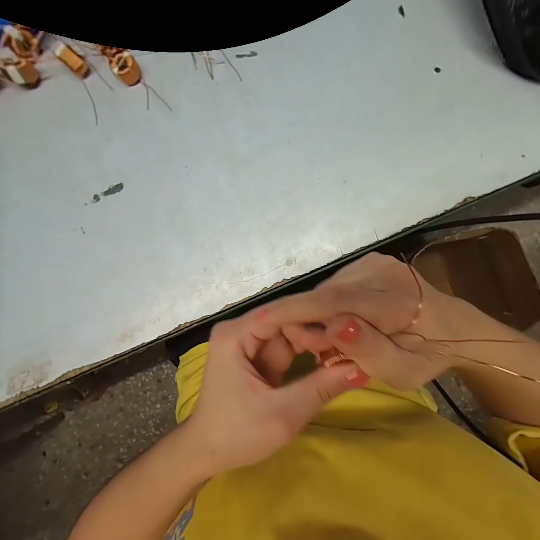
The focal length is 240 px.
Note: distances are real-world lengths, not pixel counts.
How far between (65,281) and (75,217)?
6.2 centimetres

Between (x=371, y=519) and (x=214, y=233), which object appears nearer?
(x=371, y=519)

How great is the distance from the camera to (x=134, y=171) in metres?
0.234

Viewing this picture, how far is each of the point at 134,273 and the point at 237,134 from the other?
6.50 inches

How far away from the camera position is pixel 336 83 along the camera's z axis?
0.233 m

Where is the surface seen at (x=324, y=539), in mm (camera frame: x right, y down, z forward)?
(32, 158, 140)

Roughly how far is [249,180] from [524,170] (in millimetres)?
254

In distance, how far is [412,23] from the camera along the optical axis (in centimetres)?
23.6

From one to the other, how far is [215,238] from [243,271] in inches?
1.64

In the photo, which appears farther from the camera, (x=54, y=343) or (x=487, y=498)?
(x=54, y=343)

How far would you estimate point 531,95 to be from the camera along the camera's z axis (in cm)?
22.6

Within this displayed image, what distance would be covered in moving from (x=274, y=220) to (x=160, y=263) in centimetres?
11.4

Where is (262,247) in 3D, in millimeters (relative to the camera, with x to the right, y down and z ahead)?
(-7, -21, 223)

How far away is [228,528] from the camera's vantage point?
0.491ft

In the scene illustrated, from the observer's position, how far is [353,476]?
165mm

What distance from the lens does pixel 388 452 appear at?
0.573ft

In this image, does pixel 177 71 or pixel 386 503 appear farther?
pixel 177 71

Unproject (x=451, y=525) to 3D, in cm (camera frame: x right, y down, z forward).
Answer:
(10.4, 14.6, 13.7)

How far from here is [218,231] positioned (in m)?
0.226

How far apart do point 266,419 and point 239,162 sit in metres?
0.211

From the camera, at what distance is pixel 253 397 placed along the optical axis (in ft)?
0.445
